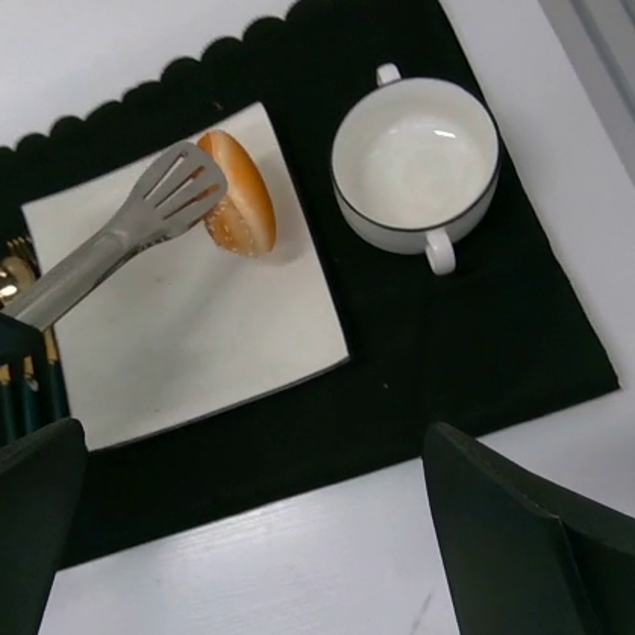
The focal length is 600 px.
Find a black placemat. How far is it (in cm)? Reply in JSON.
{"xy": [488, 347], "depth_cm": 38.5}
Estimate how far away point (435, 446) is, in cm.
13.6
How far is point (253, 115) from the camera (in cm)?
45.0
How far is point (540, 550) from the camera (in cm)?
7.9
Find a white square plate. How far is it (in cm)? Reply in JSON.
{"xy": [197, 329], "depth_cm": 43.6}
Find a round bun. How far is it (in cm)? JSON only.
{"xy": [241, 226], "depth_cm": 38.5}
